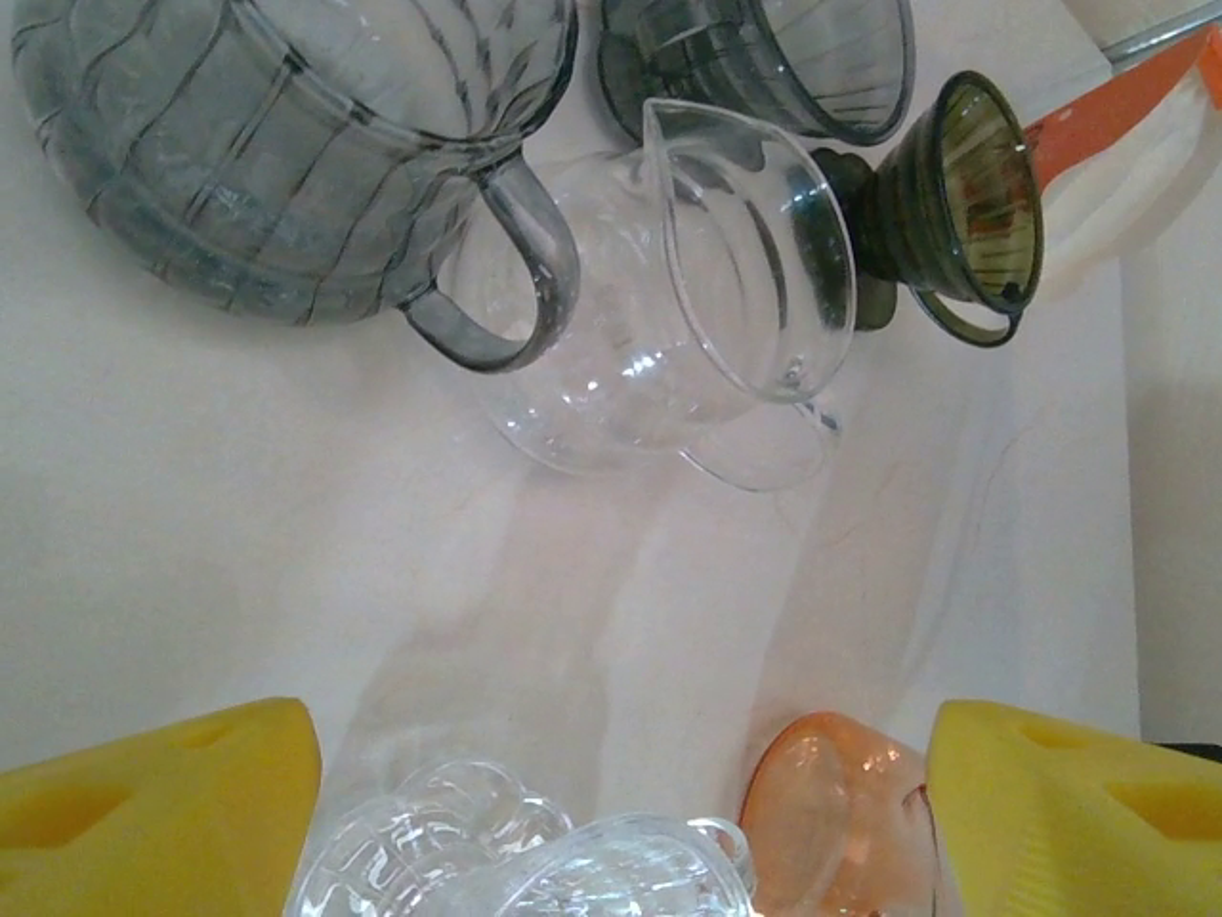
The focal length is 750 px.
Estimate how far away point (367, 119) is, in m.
0.130
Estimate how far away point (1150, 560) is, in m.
0.704
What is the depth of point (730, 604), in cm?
32.0
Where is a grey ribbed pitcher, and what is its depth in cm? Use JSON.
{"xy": [291, 153], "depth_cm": 14.2}
